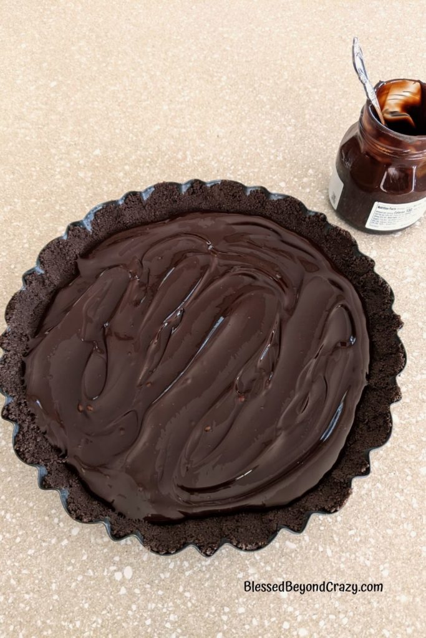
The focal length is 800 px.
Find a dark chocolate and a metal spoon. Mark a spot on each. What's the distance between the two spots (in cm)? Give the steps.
Dark chocolate: pixel (201, 367), depth ≈ 51.9 cm
Metal spoon: pixel (365, 77), depth ≈ 52.1 cm
Difference in the image plane ≈ 21.7 cm
Depth difference = 52.1 - 51.9 = 0.2 cm
Total distance = √(difference in the image plane² + depth difference²) = √(21.7² + 0.2²) = 21.7 cm
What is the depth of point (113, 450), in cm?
50.4
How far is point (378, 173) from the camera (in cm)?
54.8
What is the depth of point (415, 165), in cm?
53.7
